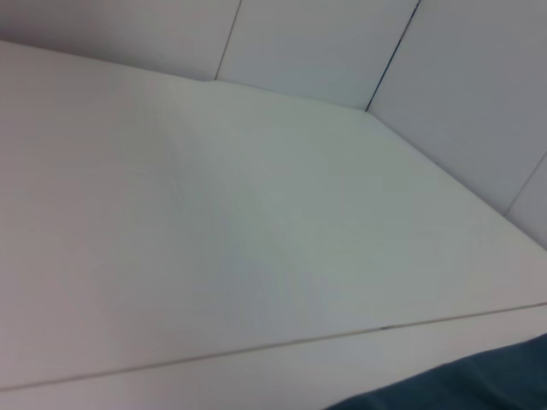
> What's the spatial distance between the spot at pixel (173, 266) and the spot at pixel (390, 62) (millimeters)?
824 mm
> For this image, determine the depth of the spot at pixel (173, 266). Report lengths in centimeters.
45.2 cm
